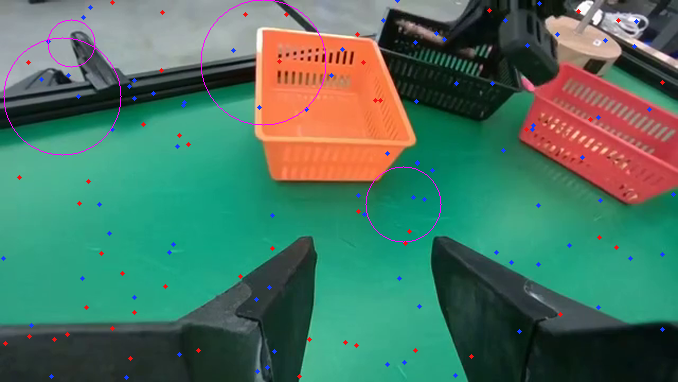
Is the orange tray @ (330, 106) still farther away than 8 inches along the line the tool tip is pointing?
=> Yep
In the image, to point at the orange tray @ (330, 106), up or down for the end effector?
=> Up
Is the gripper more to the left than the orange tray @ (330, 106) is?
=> Nope
